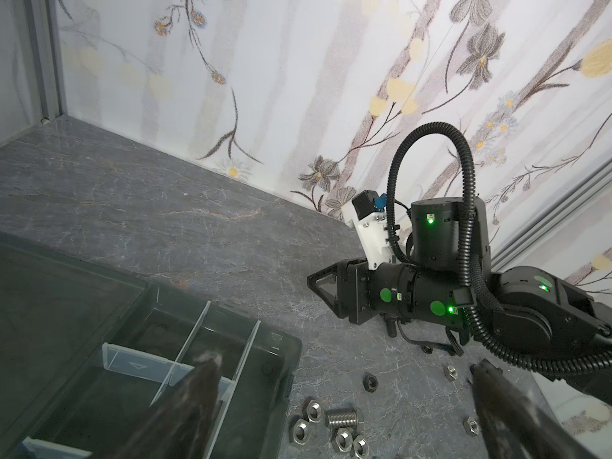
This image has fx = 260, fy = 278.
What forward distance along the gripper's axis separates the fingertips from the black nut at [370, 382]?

203 mm.

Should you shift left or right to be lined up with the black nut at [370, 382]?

Right.

